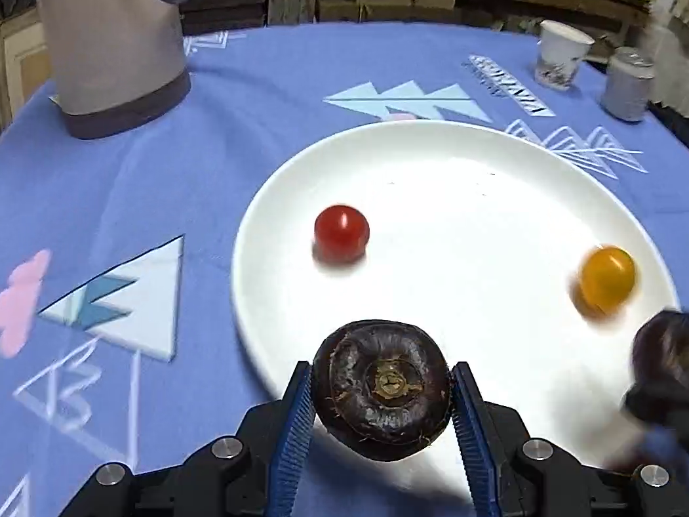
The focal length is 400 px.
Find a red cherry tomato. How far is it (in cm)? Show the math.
Location: (340, 230)
Edge pixels: (341, 205), (341, 264)
Size in the image = 264 − 205 = 59 px
Real size ≈ 3.2 cm
Depth = focal length × real size / size in the image = 400 × 3.2 / 59 = 21.7 cm
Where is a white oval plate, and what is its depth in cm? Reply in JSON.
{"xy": [486, 224], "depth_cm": 26.6}
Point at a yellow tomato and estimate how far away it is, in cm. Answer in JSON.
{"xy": [606, 275], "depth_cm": 20.6}
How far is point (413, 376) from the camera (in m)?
0.110
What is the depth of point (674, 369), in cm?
11.4
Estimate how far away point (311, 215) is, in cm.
24.3
